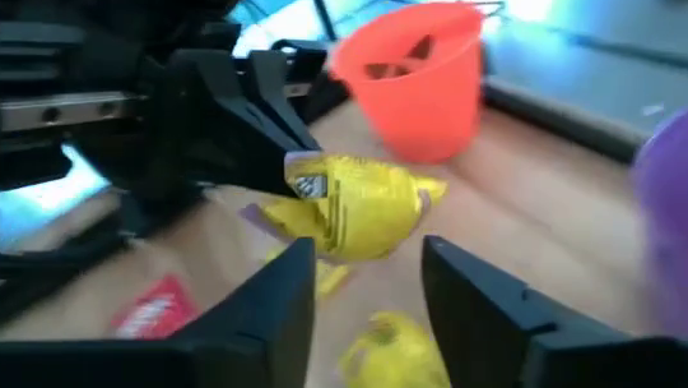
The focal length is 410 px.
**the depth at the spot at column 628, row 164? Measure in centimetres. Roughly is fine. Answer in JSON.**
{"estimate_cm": 35}

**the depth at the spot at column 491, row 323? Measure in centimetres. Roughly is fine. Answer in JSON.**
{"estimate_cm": 7}

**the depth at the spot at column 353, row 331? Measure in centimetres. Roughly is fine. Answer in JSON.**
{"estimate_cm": 33}

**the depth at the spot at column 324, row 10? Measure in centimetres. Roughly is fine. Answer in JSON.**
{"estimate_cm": 274}

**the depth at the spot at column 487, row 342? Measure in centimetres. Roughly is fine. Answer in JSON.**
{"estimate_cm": 7}

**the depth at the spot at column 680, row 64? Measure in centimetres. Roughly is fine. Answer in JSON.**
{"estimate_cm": 159}

